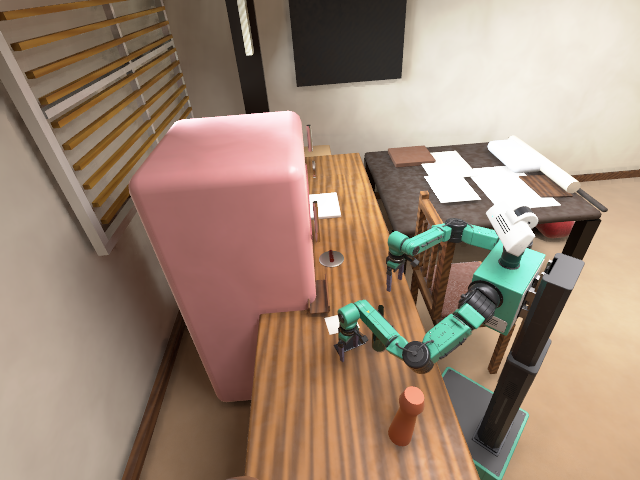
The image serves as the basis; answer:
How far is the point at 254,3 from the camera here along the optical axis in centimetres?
289.2

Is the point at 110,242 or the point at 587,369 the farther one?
the point at 587,369

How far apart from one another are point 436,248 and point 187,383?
1763mm

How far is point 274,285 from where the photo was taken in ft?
5.31

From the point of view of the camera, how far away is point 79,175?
1.73 meters

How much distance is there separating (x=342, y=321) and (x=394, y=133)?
107.24 inches

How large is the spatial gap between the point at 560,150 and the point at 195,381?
4.12 meters

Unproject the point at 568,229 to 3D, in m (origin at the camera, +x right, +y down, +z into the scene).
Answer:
(2.166, -0.092, 3.142)

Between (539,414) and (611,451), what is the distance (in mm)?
334

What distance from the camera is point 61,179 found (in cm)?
151.1

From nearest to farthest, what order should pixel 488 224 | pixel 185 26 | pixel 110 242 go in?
1. pixel 110 242
2. pixel 488 224
3. pixel 185 26

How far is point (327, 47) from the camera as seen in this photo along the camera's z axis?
307.6 cm

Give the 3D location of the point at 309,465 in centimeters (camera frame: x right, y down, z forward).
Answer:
(-3.4, 73.8, 118.0)

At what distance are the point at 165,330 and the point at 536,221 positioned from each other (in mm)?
2350

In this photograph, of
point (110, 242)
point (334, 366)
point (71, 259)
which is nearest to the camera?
point (334, 366)

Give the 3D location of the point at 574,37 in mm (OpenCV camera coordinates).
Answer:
(2248, -1788, 3183)

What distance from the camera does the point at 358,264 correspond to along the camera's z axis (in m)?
1.97

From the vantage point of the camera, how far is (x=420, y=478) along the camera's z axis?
113.0 cm

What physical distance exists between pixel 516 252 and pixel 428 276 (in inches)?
35.66

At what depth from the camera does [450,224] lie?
1.51 metres

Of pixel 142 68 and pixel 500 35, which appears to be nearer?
pixel 142 68

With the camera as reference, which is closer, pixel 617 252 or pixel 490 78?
pixel 617 252

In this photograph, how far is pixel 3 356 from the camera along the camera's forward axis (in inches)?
48.67
